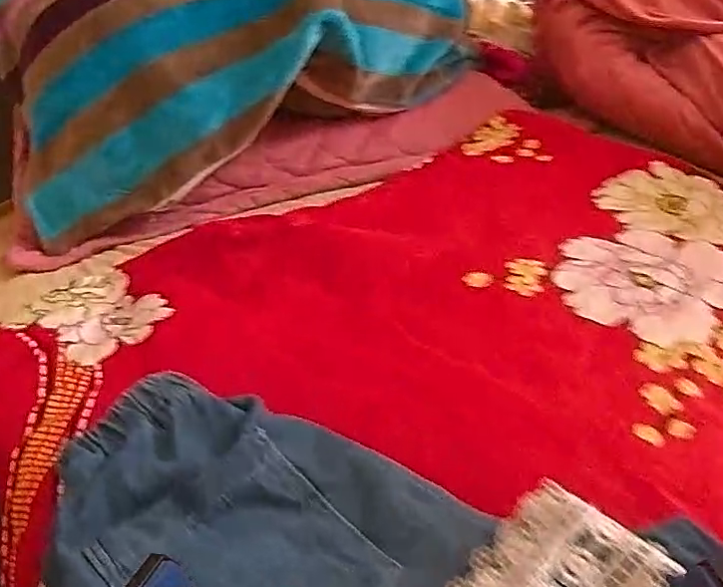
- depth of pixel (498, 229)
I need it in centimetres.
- About 52 centimetres.
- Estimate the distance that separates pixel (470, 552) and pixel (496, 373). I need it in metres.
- About 0.14 metres.
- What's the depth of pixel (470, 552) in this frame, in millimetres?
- About 242 millimetres.
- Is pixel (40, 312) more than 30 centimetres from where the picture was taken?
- Yep.
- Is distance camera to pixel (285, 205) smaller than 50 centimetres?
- Nope.
